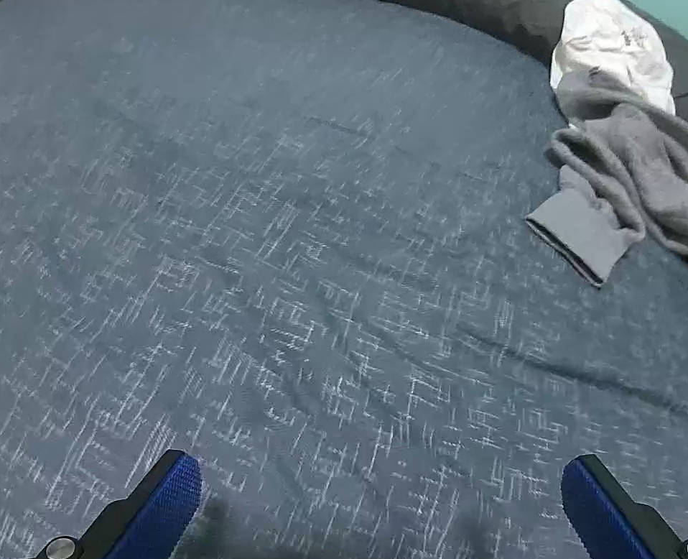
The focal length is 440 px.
Along the camera's viewing axis, point (50, 78) is 311 mm out.
Along the camera's viewing axis, point (448, 284) is 249 mm out.
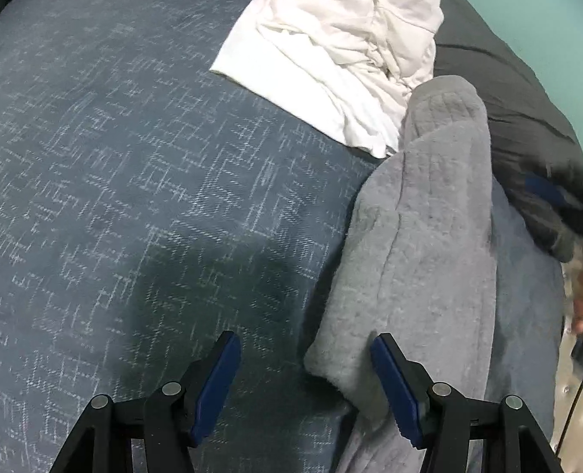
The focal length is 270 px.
Along the camera's viewing axis, point (355, 118) is 208 mm out.
Along the camera's viewing axis, point (158, 362) is 101 mm out.
